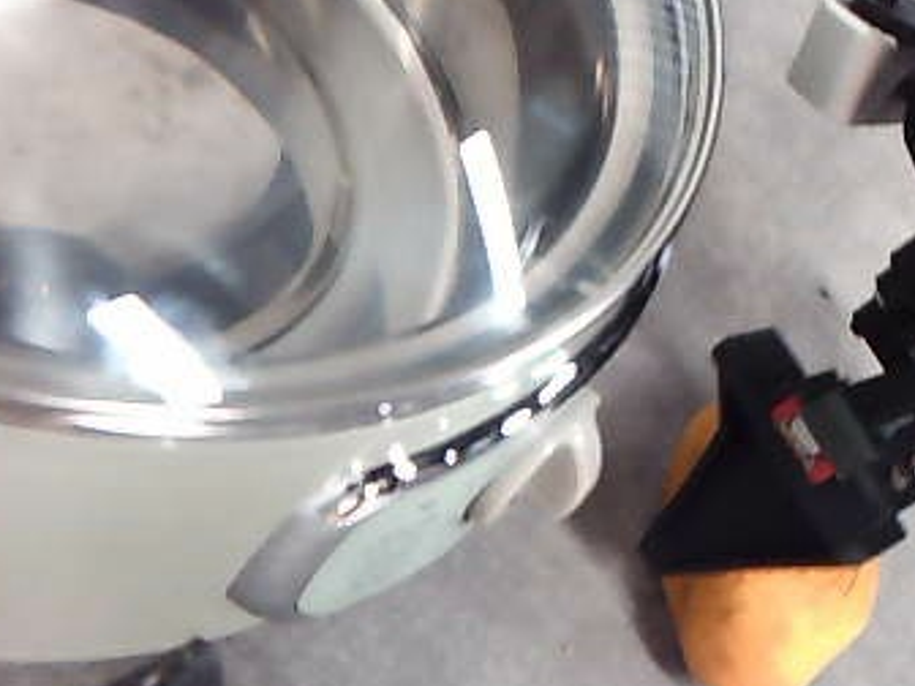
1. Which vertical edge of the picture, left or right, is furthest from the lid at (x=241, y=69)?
right
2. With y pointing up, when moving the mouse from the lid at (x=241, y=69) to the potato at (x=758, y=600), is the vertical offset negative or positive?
negative
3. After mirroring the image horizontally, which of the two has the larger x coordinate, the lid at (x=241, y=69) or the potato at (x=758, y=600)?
the lid
